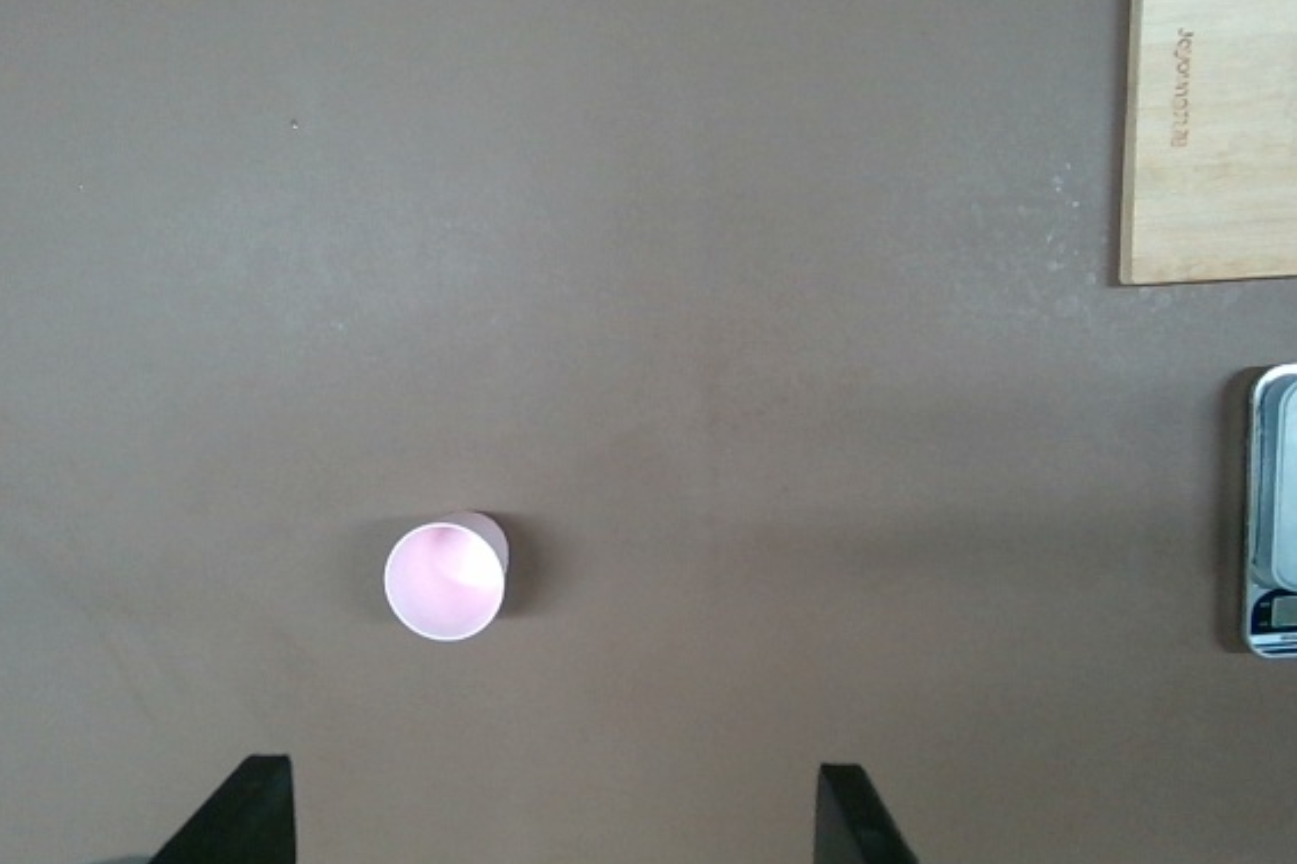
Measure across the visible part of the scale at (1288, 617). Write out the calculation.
True size ≈ 20.2 cm
Edge pixels: (1291, 365), (1291, 654)
Size in the image = 654 − 365 = 289 px
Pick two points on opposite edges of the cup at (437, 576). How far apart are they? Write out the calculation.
True size ≈ 8.3 cm
Edge pixels: (386, 576), (505, 576)
Size in the image = 505 − 386 = 119 px
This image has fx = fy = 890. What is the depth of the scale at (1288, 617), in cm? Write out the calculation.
Distance from the camera = focal length × true size / size in the image = 890 × 20.2 / 289 = 62.2 cm
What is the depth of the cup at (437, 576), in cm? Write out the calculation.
Distance from the camera = focal length × true size / size in the image = 890 × 8.3 / 119 = 62.1 cm
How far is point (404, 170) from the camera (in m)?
0.59
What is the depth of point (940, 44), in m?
0.57
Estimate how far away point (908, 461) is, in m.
0.62
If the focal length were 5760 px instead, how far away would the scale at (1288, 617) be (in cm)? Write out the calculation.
Distance from the camera = focal length × true size / size in the image = 5760 × 20.2 / 289 = 402.6 cm
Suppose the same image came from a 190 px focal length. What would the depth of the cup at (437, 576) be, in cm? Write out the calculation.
Distance from the camera = focal length × true size / size in the image = 190 × 8.3 / 119 = 13.3 cm
